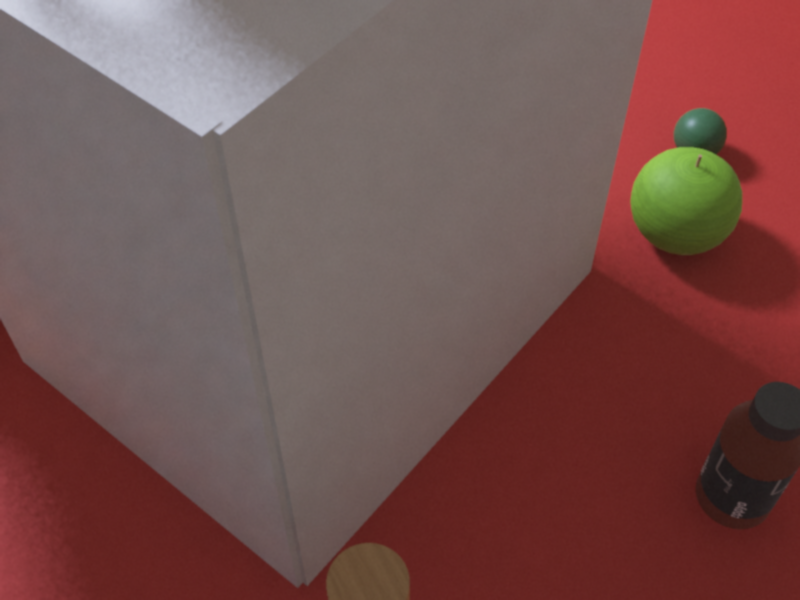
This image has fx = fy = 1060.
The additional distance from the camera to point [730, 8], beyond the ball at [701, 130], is 14.1cm.
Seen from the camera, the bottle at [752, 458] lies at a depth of 58.2cm.
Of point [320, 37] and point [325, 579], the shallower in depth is point [320, 37].
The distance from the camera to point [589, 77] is 55.5cm.
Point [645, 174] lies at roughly 74.0cm from the camera.
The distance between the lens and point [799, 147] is 83.3cm.
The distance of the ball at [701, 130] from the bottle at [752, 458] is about 30.3cm.
